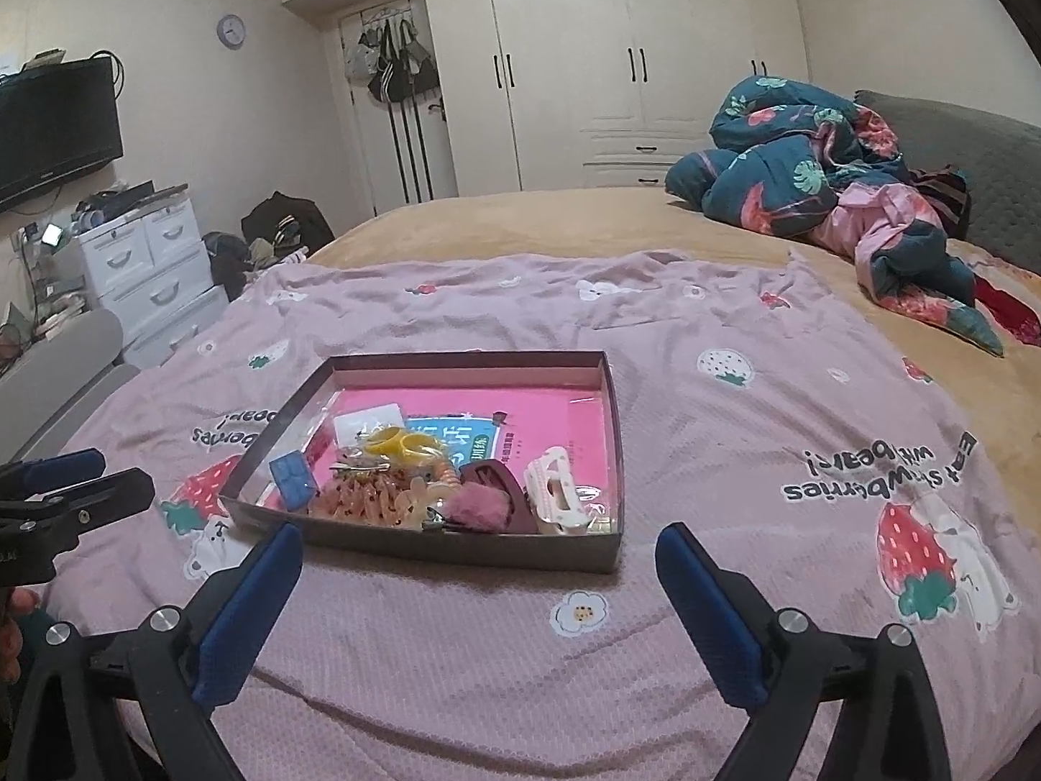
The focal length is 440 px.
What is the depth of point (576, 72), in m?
2.007
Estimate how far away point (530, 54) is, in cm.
198.6
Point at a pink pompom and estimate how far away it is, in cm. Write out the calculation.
Pixel: (481, 508)
Opposite edges: (448, 499), (509, 515)
Size in the image = √((509 − 448)² + (515 − 499)²) = 63 px
True size ≈ 3.8 cm
Distance = focal length × true size ÷ size in the image = 440 × 3.8 ÷ 63 = 26.5 cm
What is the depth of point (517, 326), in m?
0.535
